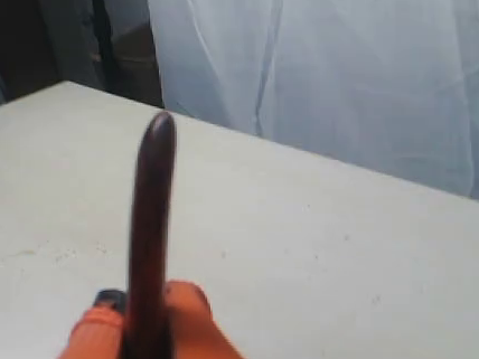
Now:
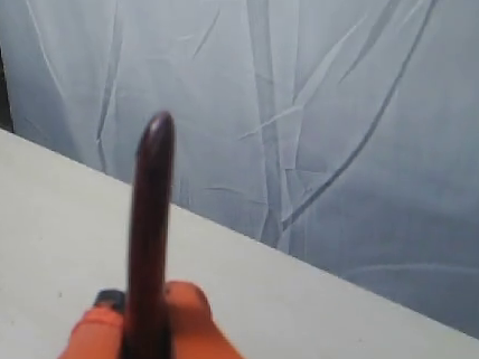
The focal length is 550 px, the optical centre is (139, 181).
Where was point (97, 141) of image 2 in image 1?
[255, 119]
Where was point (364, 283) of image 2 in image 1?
out of view
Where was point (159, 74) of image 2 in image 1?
[328, 32]
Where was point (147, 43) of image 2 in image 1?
out of view
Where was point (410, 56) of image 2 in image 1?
out of view
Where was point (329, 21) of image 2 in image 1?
out of view
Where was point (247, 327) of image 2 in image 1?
[469, 295]
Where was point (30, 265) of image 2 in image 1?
[190, 228]
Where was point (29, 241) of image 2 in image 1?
[188, 205]
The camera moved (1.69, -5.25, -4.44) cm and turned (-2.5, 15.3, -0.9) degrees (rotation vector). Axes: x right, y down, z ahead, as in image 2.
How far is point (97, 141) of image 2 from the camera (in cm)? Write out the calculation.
Same point in image 1: (255, 119)
Lens distortion: small
Without the rotation = (255, 119) rotated by (2.5, -15.3, 0.9) degrees = (108, 97)
Shift in y = 97 - 141 = -44 px
Pixels from centre = 97 - 181 = -84 px
Depth = (focal length * move down - pixels from centre * move ahead) / shift = (550 * (-5.25) - (-84) * (-4.44)) / (-44) = (-2887.5 - 372.96) / (-44) = -3260.46 / (-44) = 74.1 cm
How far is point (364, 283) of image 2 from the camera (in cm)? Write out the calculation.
Same point in image 1: out of view, so can't triangulate
Depth by eye ~ 57.0 cm
